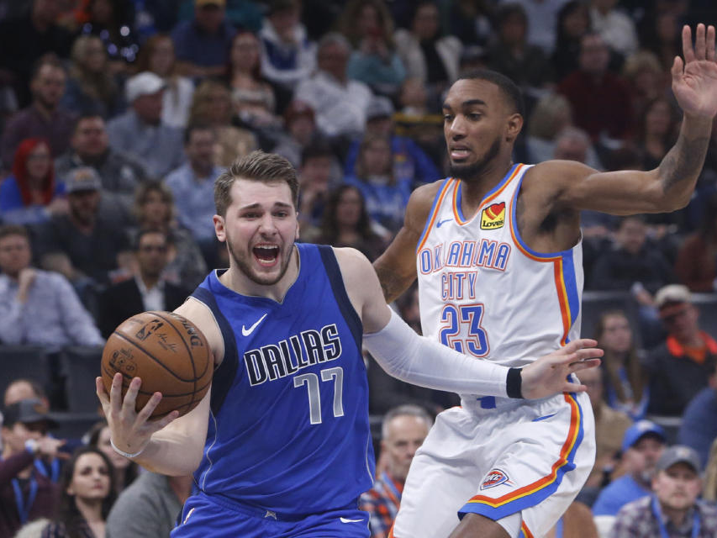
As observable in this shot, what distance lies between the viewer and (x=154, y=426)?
7.03m

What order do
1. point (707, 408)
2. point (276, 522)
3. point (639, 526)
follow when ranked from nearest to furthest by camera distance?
point (276, 522) < point (639, 526) < point (707, 408)

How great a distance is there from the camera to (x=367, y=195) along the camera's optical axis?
21062mm

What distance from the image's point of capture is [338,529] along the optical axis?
774 centimetres

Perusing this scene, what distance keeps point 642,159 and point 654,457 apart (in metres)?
8.55

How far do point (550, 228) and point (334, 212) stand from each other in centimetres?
909

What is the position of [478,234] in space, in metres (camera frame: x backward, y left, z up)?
(-9.60, -0.48, 0.14)

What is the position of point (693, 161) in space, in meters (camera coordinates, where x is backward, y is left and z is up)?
(-8.91, -1.24, 0.40)

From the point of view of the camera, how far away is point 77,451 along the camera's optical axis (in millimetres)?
12874

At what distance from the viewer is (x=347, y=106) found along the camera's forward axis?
23.3 metres

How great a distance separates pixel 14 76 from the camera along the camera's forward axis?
2190 cm

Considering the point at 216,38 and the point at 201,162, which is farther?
the point at 216,38

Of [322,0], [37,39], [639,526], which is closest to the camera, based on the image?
[639,526]

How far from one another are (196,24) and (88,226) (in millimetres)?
5357

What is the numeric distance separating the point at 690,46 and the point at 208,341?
2509 mm

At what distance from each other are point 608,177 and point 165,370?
8.95ft

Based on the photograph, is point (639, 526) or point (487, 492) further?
point (639, 526)

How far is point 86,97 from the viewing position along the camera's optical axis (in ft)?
69.8

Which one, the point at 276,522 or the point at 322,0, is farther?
the point at 322,0

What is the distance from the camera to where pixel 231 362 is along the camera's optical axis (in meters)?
7.74

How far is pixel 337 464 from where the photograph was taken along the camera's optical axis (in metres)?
7.90

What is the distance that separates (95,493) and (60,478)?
0.51 metres

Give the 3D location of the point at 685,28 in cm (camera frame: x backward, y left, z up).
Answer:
(-936, -127, 94)
